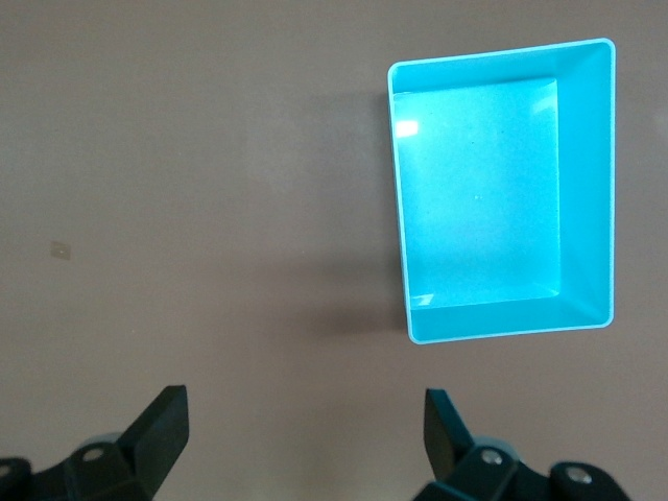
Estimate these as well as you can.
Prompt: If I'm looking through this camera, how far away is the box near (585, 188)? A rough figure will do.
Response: Roughly 19 in from the viewpoint.

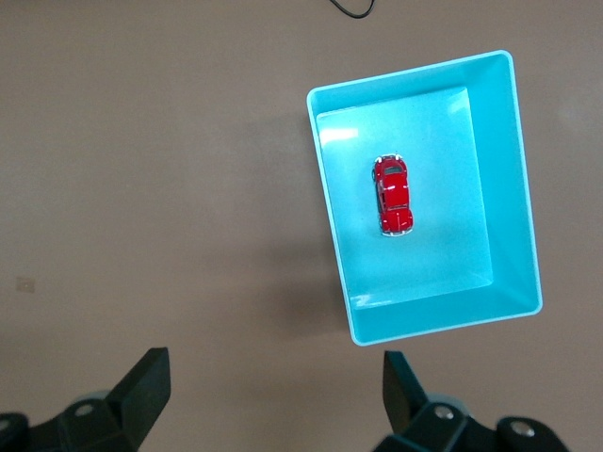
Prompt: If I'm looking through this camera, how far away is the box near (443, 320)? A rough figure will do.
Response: Roughly 19 in from the viewpoint.

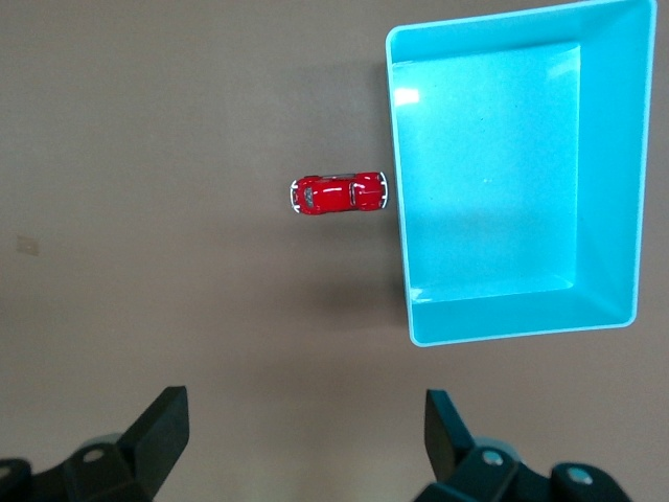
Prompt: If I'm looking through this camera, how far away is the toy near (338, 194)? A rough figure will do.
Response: Roughly 18 in from the viewpoint.

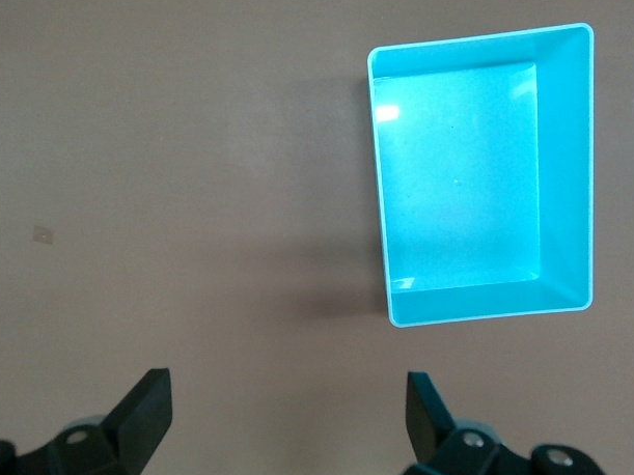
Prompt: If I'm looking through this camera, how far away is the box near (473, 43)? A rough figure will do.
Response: Roughly 17 in from the viewpoint.

